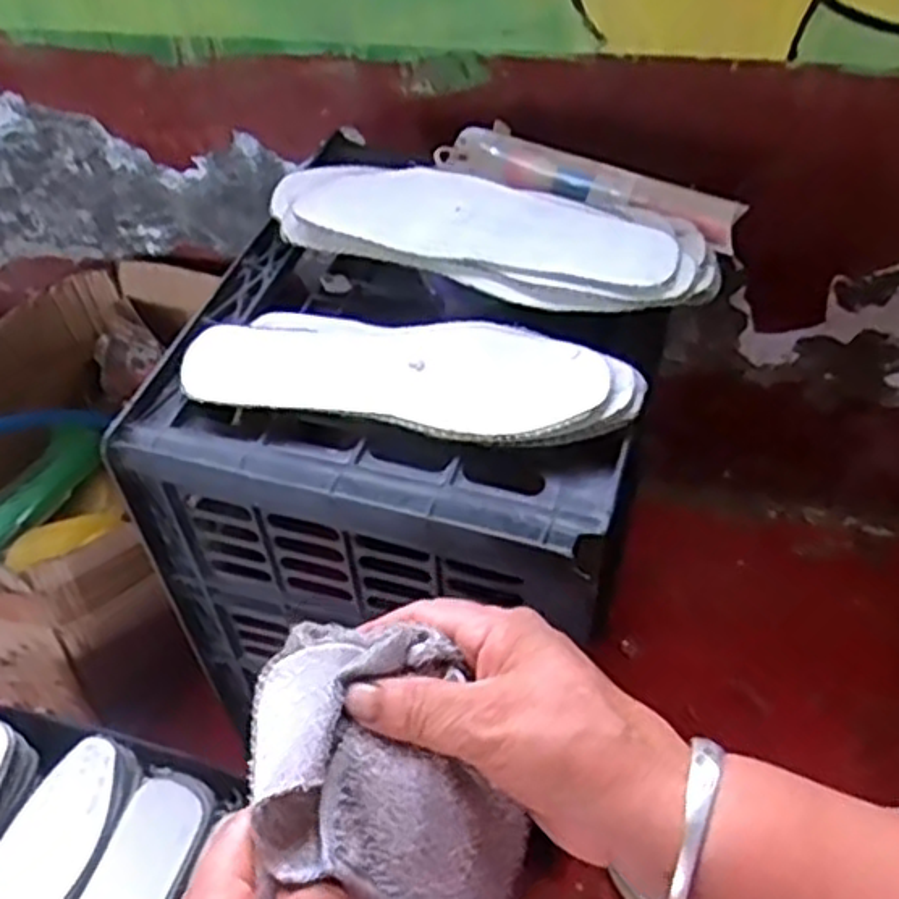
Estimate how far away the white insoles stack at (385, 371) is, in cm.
51.4
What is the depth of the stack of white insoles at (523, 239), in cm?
55.8
